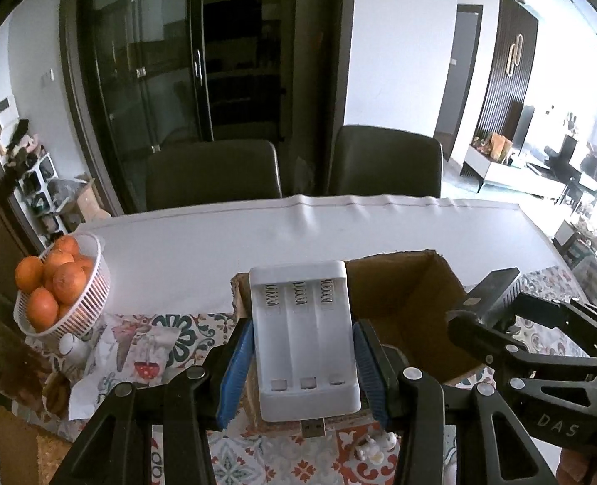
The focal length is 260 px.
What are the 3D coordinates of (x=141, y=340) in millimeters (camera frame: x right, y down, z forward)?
(-209, 125, 275)

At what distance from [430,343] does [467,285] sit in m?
0.212

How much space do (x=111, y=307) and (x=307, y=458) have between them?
0.410 m

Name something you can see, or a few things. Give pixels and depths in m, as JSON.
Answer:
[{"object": "white table cover", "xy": [264, 232], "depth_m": 0.514}, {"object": "open cardboard box", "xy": [414, 306], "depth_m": 0.326}, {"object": "white battery charger", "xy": [304, 340], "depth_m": 0.104}]

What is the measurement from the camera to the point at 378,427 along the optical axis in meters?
0.253

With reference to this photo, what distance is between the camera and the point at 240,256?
46.6 cm

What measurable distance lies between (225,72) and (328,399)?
1.578m

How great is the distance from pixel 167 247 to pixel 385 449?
52.0 cm

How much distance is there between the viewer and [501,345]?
87 millimetres

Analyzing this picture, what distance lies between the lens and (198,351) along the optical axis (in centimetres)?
32.8

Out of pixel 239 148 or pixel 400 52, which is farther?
pixel 400 52

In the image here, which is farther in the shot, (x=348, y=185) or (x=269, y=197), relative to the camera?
(x=348, y=185)

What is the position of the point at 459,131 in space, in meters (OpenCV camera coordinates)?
(1.837, -1.321, 2.323)

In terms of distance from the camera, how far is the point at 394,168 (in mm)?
749

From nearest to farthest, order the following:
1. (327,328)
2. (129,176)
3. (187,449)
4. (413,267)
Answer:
(187,449) < (327,328) < (413,267) < (129,176)

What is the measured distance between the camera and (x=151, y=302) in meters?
0.383

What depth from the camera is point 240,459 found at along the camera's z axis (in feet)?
0.726

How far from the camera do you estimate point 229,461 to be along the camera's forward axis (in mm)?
218
